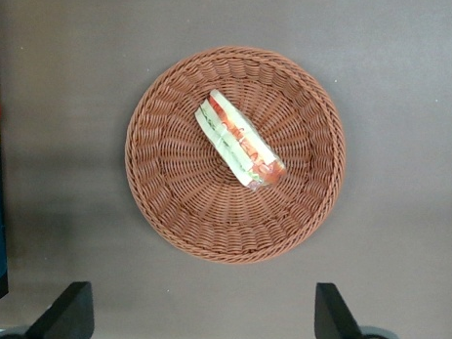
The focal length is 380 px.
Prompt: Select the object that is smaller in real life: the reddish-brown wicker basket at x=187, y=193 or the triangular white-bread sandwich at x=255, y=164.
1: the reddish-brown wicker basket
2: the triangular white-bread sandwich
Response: 2

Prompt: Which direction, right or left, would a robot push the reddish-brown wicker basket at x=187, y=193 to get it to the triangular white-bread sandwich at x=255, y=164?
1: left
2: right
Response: 2

